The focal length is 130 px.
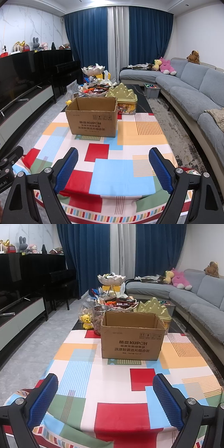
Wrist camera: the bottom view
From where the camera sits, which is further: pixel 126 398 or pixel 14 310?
pixel 14 310

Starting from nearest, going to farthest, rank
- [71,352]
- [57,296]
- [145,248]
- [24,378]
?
1. [71,352]
2. [24,378]
3. [57,296]
4. [145,248]

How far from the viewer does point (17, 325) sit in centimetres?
113.4

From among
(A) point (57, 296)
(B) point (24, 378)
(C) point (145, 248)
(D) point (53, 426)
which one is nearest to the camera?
(D) point (53, 426)

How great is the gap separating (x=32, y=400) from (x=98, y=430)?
0.293 m

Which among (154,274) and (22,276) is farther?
(154,274)

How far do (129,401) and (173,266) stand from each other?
311.7 centimetres

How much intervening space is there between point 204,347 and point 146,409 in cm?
133.5

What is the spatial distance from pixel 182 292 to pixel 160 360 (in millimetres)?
1758

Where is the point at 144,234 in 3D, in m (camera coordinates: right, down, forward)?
(0.747, -2.221, 2.136)

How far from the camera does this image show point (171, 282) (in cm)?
240.9

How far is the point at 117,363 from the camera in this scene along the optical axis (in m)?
0.499

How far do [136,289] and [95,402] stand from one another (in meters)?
2.003

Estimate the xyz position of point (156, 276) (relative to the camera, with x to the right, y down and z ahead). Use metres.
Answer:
(0.929, -1.237, 2.383)

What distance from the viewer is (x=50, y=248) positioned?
2206mm

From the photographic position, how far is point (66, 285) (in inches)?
78.57

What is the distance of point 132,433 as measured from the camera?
10.67 inches

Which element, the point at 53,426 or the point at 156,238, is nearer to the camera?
the point at 53,426

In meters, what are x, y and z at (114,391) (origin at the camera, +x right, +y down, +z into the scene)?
(0.011, 0.176, 0.387)

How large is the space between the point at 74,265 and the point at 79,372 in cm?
283.8

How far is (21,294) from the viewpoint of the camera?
1.470 meters

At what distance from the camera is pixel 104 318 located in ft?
1.756

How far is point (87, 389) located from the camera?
0.391 m
